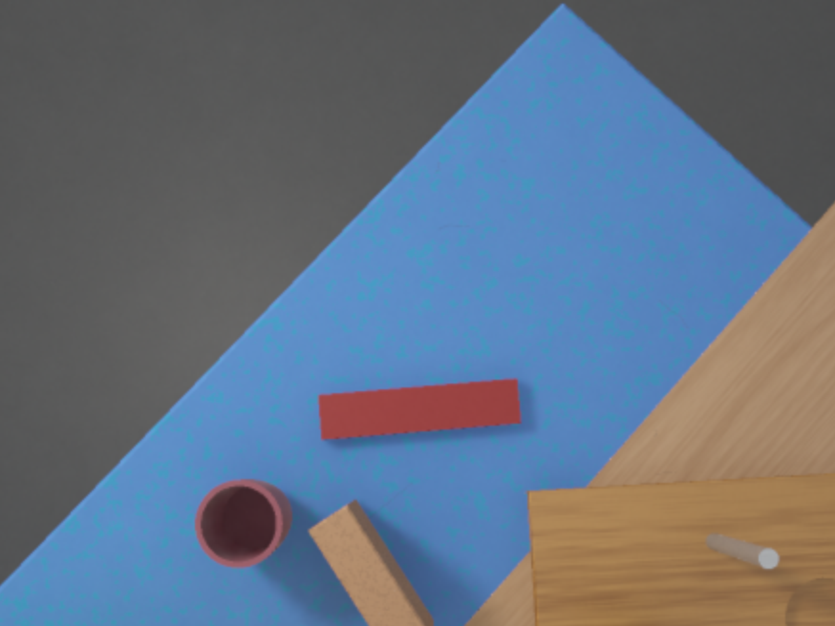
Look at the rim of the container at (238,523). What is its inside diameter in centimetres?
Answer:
2.8cm
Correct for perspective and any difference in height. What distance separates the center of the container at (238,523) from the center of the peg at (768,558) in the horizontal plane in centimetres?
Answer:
18.2cm
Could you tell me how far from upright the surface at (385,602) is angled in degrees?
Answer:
90°
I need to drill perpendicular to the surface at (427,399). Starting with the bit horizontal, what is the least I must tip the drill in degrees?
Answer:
90°
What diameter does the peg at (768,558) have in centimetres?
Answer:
0.7cm
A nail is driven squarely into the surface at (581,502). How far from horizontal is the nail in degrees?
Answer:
90°
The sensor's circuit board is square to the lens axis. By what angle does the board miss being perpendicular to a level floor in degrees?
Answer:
81°
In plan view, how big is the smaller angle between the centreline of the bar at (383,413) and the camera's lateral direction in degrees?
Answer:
5°
